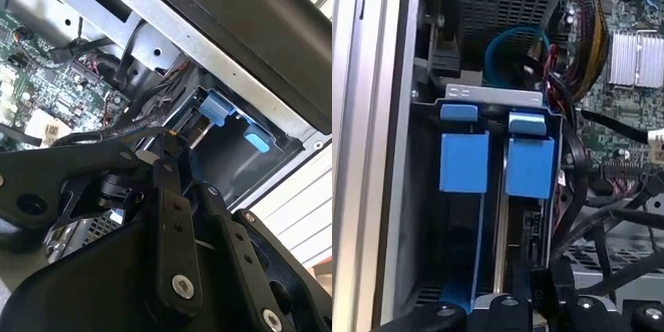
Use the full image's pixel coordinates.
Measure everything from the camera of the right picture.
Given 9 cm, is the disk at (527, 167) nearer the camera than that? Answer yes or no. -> No
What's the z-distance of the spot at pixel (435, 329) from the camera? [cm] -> ~10.1 cm
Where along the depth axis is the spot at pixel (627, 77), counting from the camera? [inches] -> ~12.2 in
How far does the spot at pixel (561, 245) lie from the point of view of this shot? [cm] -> ~23.4 cm
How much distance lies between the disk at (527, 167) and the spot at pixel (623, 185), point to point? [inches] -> ~6.3 in
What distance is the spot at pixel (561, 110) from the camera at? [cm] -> ~24.1 cm
